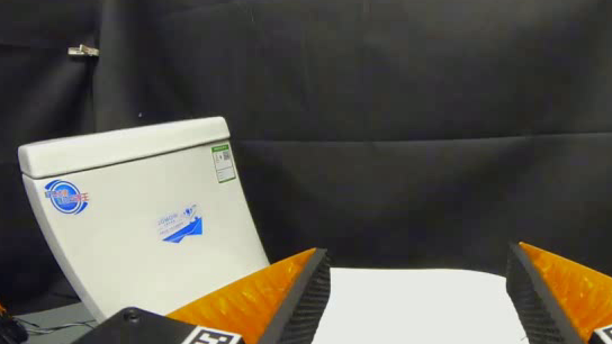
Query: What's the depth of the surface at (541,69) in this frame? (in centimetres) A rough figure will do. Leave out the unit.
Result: 57
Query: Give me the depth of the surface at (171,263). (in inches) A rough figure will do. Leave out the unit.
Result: 21
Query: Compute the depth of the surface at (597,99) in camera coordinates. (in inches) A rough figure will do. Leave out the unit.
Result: 21
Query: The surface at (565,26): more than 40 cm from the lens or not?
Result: yes
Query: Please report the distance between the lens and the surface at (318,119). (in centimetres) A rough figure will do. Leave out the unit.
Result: 84
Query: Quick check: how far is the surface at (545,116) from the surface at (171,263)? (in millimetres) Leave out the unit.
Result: 756
